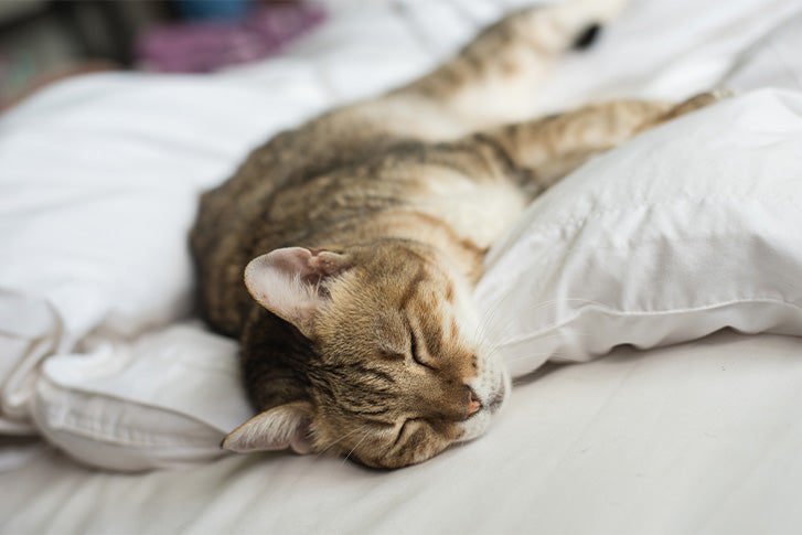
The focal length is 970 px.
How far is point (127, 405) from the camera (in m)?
0.533
